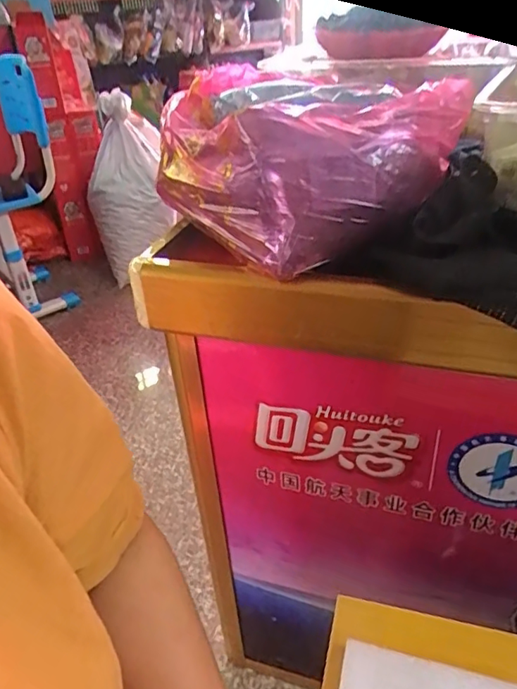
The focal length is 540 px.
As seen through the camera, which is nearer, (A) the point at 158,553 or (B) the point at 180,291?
(A) the point at 158,553

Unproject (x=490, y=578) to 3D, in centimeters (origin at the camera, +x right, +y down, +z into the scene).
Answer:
(24.6, 24.7, 57.0)

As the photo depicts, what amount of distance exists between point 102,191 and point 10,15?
552mm

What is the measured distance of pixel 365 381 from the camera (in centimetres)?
63.3

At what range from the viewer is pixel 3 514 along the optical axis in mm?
208

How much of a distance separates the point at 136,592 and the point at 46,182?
1496mm

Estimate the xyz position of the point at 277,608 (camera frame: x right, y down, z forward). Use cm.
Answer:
(2.6, 35.8, 73.0)

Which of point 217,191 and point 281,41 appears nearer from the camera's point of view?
point 217,191

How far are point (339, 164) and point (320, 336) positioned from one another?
0.139 meters

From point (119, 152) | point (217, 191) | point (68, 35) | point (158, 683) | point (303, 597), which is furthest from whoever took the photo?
point (68, 35)

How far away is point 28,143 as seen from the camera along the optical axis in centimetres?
157.6

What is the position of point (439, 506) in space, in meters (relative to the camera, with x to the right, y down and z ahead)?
(0.179, 0.160, 0.533)

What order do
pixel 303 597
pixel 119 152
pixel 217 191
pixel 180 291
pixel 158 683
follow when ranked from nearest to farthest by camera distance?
1. pixel 158 683
2. pixel 217 191
3. pixel 180 291
4. pixel 303 597
5. pixel 119 152

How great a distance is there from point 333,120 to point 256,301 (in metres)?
0.153

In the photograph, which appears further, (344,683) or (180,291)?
(180,291)

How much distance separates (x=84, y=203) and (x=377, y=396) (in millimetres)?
1447

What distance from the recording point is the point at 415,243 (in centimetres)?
38.9

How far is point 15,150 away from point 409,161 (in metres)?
1.523

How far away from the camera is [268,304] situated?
1.481ft

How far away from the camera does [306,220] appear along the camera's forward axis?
39.9 cm

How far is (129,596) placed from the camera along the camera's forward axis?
0.338m

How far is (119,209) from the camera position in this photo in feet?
5.703

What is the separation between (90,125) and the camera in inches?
67.76
